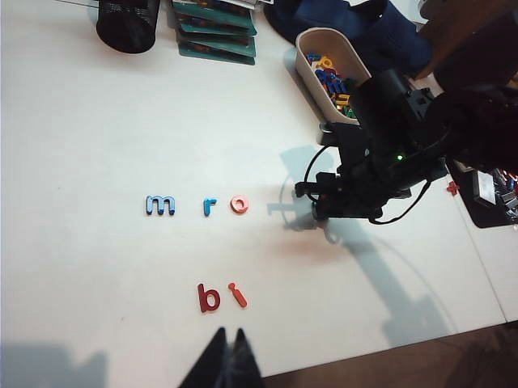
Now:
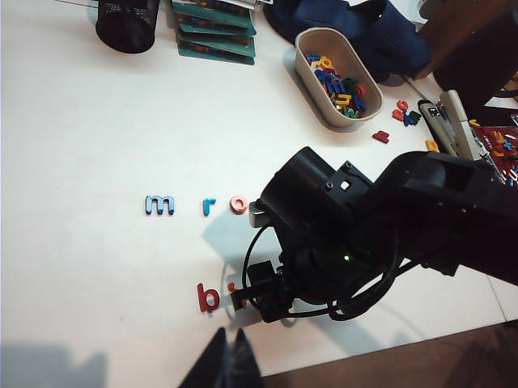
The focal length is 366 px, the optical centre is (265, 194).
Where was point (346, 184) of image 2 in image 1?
moved
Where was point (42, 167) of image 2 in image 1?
[42, 167]
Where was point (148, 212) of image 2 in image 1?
[149, 213]
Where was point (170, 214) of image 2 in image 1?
[170, 214]
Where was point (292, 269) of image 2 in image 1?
moved
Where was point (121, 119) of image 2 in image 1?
[122, 119]
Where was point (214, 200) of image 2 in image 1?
[214, 201]
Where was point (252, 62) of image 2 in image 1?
[252, 62]
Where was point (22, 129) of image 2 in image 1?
[22, 129]
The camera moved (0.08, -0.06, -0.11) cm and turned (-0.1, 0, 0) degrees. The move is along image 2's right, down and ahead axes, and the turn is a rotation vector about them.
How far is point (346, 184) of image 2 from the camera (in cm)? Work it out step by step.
In image 1: it moved, so can't triangulate
Depth ≈ 28.8 cm
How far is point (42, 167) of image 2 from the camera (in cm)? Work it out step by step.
In image 1: (42, 167)
Lens distortion: small
Without the rotation = (42, 167) rotated by (0.1, 0, 0) degrees = (42, 166)
Disparity in y = 166 - 167 = -1 px, too small to triangulate
Depth ≈ 42.8 cm
